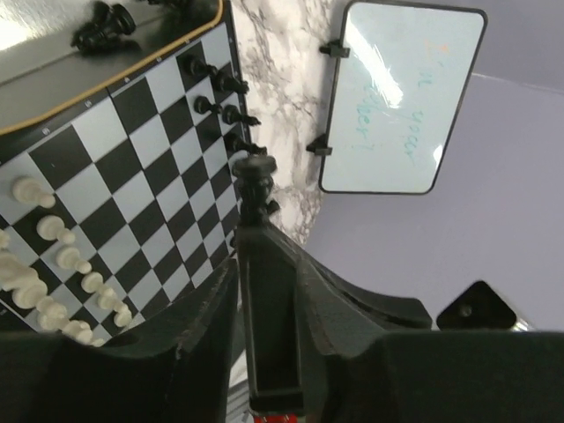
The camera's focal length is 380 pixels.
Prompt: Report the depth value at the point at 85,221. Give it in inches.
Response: Roughly 10.6 in.

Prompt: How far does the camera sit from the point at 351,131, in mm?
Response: The depth is 608 mm.

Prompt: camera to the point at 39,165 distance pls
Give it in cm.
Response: Looks like 22.7 cm.

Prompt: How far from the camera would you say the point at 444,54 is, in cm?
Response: It's 55.7 cm away.

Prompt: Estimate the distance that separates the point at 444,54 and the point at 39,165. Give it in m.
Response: Just about 0.544 m.

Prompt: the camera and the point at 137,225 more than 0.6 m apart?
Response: No

